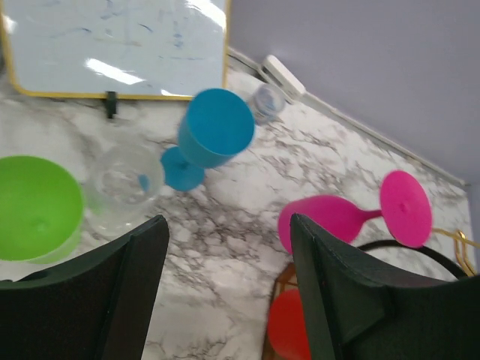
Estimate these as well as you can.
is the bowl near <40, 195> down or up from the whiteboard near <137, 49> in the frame Down.
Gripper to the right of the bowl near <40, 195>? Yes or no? Yes.
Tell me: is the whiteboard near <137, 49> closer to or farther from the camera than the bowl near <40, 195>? Farther.
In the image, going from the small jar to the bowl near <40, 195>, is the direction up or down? Down.
